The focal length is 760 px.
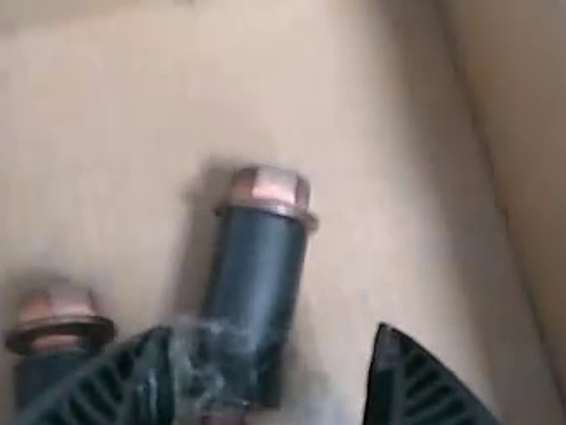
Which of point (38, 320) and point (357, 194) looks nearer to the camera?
point (38, 320)

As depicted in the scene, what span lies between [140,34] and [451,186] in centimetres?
8.2

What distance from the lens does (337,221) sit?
6.69 inches

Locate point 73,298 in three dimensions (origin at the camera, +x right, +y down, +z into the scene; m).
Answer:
(-0.043, 0.018, 0.156)

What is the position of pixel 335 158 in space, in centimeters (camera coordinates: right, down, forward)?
(1.2, -1.2, 17.4)

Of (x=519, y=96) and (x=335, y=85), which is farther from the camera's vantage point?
(x=335, y=85)

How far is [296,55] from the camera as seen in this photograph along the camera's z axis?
0.597ft

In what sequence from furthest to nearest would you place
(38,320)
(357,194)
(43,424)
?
(357,194), (38,320), (43,424)

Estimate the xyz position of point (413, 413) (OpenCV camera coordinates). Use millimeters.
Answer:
(18, 27, 106)

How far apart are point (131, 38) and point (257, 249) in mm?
65

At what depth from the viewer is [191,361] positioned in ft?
0.48

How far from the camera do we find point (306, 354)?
161mm

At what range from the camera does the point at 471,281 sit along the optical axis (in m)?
0.17

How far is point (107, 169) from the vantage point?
0.17 meters

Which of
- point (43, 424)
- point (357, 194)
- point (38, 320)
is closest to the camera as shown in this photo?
point (43, 424)

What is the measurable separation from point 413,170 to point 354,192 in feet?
0.05

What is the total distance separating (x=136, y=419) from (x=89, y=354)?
46mm

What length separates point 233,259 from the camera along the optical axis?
0.15 metres

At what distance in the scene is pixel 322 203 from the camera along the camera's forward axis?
17.1 centimetres

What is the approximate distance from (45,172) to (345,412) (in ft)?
0.28

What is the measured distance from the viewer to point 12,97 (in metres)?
0.18

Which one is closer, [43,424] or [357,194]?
[43,424]
